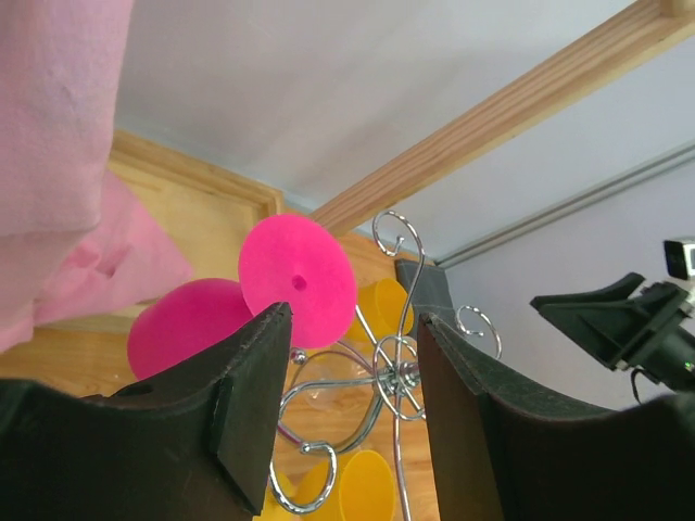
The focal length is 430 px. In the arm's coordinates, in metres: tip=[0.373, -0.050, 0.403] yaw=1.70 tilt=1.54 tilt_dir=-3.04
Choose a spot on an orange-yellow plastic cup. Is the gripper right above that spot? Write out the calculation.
Orange-yellow plastic cup: at (363, 496)
Spot straight below the gripper: (44, 470)
Gap right in the image: about 0.280 m
Gap up in the image: about 0.004 m
Image right, in the arm's axes = (cos(yaw), sin(yaw)) = (cos(1.70), sin(1.70)) = (-0.129, 0.992)
Image up, in the arm's axes = (-sin(yaw), cos(yaw)) = (-0.992, -0.129)
Move = gap right * image right + gap up * image up = 0.280 * (-0.129, 0.992) + 0.004 * (-0.992, -0.129) = (-0.040, 0.277) m
Goal = tip + move = (0.373, -0.050) + (-0.040, 0.277) = (0.333, 0.227) m
Distance to move = sqrt((-0.040)^2 + 0.277^2) = 0.280 m
Lined up (within 0.02 m)? 0.280 >= 0.02, so no
